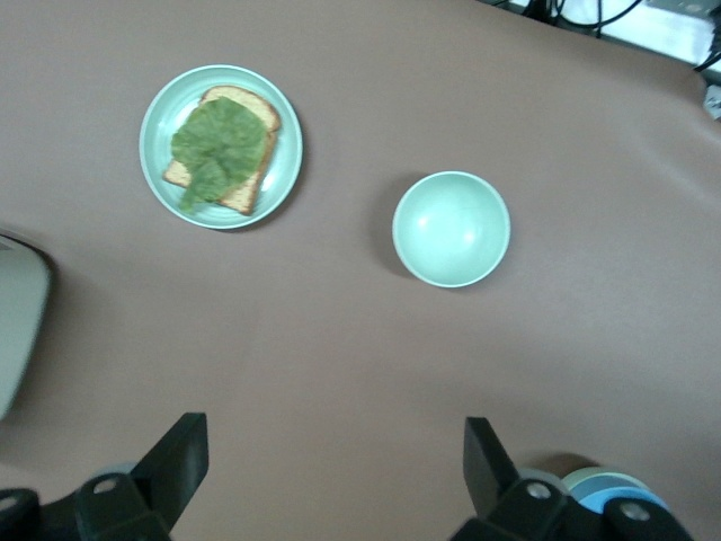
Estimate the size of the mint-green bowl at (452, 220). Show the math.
True size ~ 13.7 cm
Edge pixels: (392, 229), (509, 229)
Apparent size = 509 - 392 = 117 px
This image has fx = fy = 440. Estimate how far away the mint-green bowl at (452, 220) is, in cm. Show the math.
Distance = focal length * true size / apparent size = 440 * 13.7 / 117 = 51.5 cm
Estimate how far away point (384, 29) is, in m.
0.551
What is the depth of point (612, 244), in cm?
56.2
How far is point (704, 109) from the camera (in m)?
0.553
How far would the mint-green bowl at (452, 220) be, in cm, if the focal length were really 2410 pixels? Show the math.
Distance = focal length * true size / apparent size = 2410 * 13.7 / 117 = 282.2 cm
